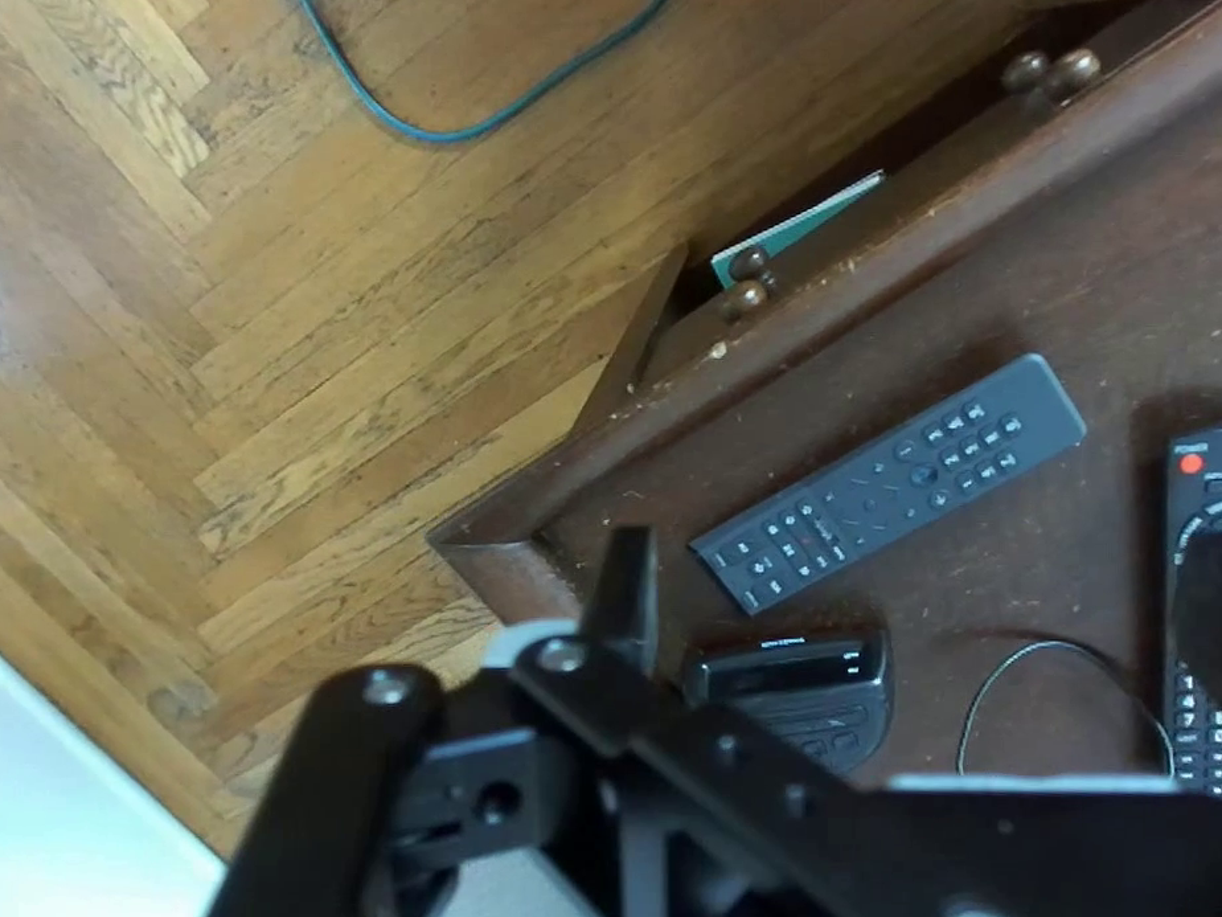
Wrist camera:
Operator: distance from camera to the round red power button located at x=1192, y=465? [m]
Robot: The round red power button located at x=1192, y=465 sits 0.40 m from the camera.
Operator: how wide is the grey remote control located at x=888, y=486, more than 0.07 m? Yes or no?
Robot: No.
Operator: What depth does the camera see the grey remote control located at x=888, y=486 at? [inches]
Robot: The estimated depth of the grey remote control located at x=888, y=486 from the camera is 16 in.
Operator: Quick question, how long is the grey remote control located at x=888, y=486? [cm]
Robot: From one end to the other, the grey remote control located at x=888, y=486 is roughly 17 cm.
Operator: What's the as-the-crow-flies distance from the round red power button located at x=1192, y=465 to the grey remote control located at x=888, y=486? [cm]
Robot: As the crow flies, the round red power button located at x=1192, y=465 to the grey remote control located at x=888, y=486 is 12 cm.
